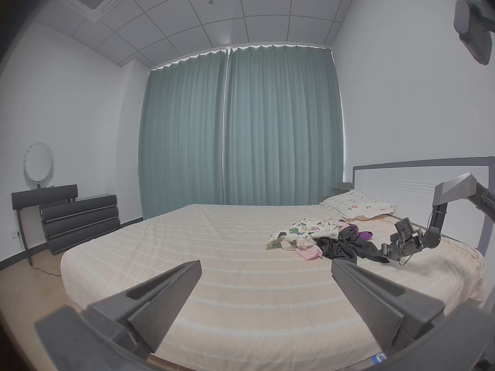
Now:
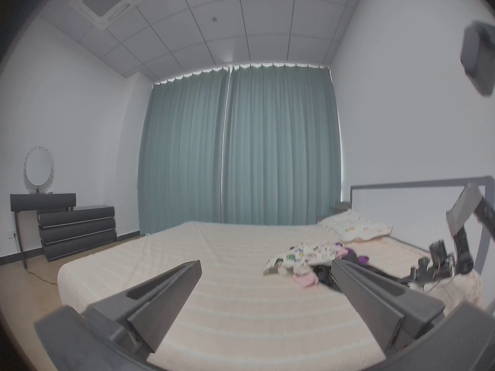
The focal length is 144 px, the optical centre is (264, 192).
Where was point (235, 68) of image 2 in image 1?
[233, 50]
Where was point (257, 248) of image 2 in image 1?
[259, 225]
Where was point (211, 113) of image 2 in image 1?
[210, 96]
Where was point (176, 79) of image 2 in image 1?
[172, 64]
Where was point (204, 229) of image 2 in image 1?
[206, 210]
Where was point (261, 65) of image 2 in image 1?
[260, 46]
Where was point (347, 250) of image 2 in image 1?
[350, 225]
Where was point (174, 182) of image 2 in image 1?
[175, 167]
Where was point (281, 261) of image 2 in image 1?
[284, 234]
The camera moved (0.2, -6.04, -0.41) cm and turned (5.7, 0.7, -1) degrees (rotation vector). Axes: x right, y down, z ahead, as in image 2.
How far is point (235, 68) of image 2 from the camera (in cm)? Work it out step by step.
Same point in image 1: (233, 50)
Lens distortion: too large to triangulate
Depth ~ 192.6 cm
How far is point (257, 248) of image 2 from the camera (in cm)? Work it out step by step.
Same point in image 1: (259, 225)
Lens distortion: small
Without the rotation = (259, 225) rotated by (-5.7, -0.7, 1) degrees = (256, 240)
Disparity in y = 240 - 248 = -8 px, too small to triangulate
Depth ~ 92.9 cm
